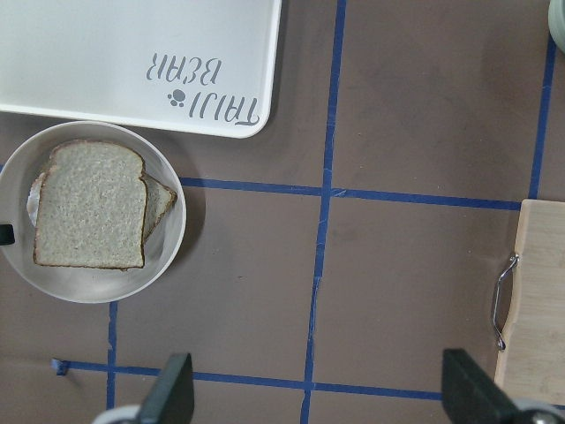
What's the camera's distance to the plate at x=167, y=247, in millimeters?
478
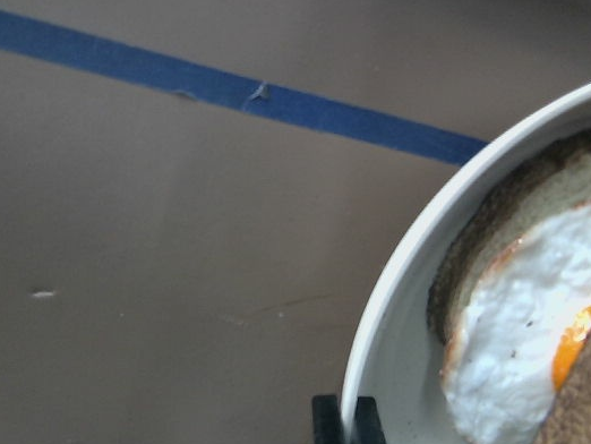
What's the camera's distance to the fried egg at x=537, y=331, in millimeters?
149
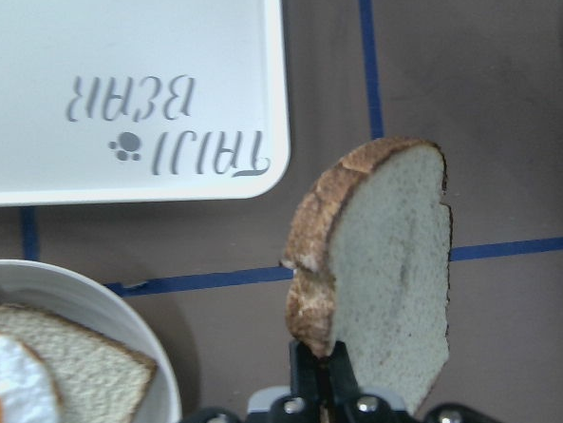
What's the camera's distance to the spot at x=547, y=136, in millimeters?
345
